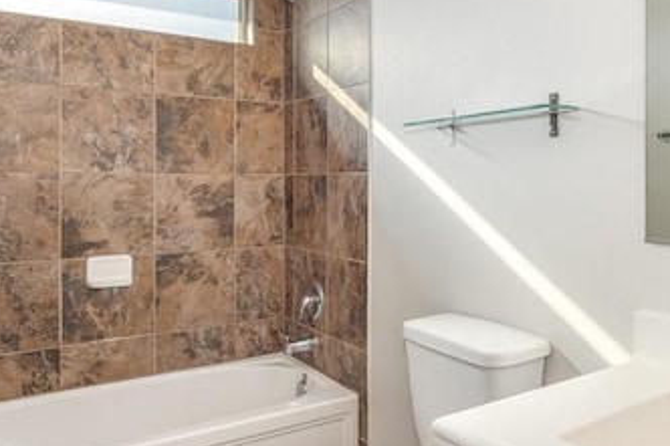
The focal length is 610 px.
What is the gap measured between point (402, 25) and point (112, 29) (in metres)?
1.33

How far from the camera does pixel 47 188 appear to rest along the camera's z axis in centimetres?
272

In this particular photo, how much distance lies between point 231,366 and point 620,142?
2.22 meters

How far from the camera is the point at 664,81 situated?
46.7 inches

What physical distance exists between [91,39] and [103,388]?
4.81 feet

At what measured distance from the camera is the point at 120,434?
2.82m

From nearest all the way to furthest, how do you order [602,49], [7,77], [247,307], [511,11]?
[602,49] < [511,11] < [7,77] < [247,307]

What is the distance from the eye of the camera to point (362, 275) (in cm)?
243

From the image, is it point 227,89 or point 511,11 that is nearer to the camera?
point 511,11

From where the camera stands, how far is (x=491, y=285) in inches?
68.3

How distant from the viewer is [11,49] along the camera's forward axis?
263 centimetres

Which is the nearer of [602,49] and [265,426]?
[602,49]

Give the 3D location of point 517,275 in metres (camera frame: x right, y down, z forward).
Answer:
(0.51, 0.14, 1.62)

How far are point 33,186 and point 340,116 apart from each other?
1247mm

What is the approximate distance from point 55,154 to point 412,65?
5.07 ft

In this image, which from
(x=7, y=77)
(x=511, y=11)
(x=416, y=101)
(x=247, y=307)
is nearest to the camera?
(x=511, y=11)

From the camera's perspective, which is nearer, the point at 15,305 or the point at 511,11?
the point at 511,11

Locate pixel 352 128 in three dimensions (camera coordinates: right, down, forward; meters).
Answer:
(0.08, -0.39, 2.48)

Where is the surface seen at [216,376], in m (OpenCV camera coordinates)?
(-0.51, 0.70, 2.99)

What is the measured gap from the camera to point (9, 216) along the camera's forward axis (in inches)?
105

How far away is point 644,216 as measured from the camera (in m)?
1.24

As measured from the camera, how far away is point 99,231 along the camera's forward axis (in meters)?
2.81

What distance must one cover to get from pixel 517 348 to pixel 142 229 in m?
1.91
